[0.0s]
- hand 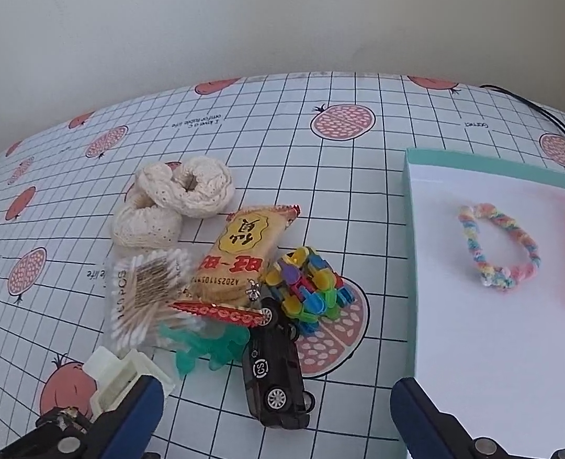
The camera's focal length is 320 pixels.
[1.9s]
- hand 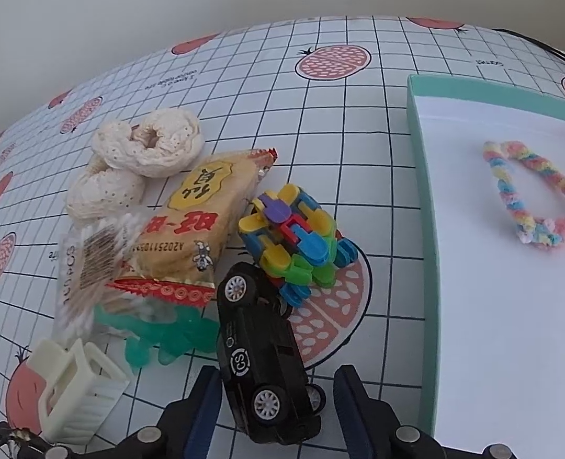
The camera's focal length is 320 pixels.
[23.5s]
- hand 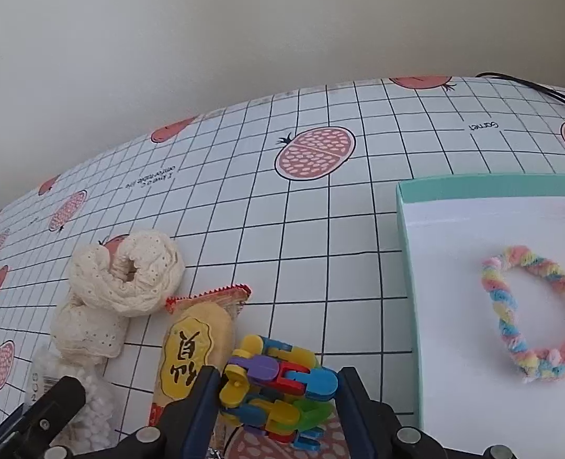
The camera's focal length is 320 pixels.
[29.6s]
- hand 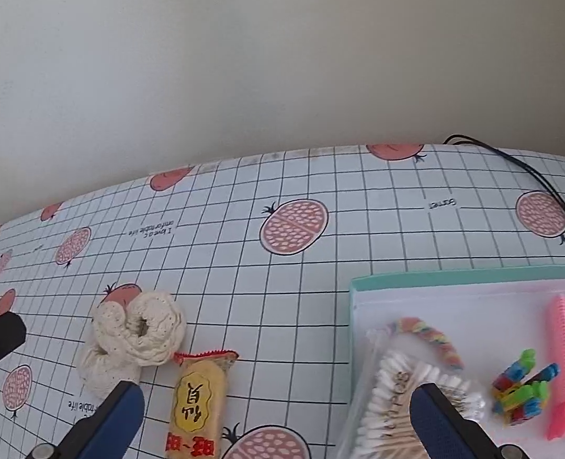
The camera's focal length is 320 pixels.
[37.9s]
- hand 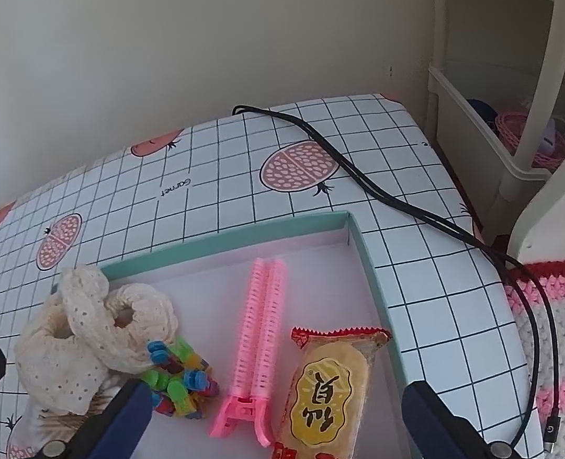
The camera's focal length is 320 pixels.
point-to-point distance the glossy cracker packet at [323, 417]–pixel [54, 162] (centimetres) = 52.6
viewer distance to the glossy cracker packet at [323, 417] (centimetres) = 12.6
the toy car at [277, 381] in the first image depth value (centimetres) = 14.4
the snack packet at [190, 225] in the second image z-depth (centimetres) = 12.7
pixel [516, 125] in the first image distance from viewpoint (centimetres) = 28.7
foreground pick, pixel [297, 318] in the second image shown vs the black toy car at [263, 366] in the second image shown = black toy car at [263, 366] in the second image shown
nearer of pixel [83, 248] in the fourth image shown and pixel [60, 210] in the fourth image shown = pixel [83, 248] in the fourth image shown
